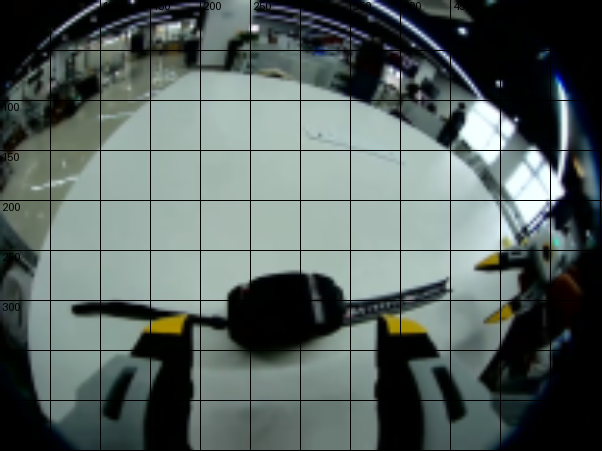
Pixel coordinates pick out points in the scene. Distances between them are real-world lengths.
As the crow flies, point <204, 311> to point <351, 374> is 0.160m.
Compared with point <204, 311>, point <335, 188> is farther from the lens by 0.154m.
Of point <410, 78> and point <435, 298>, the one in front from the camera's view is point <435, 298>.
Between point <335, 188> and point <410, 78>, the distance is 4.140m.
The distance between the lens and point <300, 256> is 0.224m.
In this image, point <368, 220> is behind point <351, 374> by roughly 0.135m.
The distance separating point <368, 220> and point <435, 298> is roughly 0.174m.
